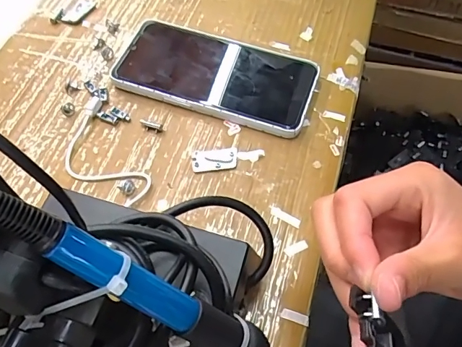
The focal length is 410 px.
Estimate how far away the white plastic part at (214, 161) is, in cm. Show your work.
Edges: (191, 162), (237, 157)
True size parallel to the image plane ≈ 3.5 cm
Apparent size = √((237 - 191)² + (162 - 157)²) = 46 px
Distance from the camera = focal length · true size / apparent size = 410 · 3.5 / 46 = 31.2 cm
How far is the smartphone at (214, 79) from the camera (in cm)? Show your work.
Edges: (125, 48), (310, 103)
True size parallel to the image plane ≈ 16.3 cm
Apparent size = √((310 - 125)² + (103 - 48)²) = 193 px
Distance from the camera = focal length · true size / apparent size = 410 · 16.3 / 193 = 34.6 cm
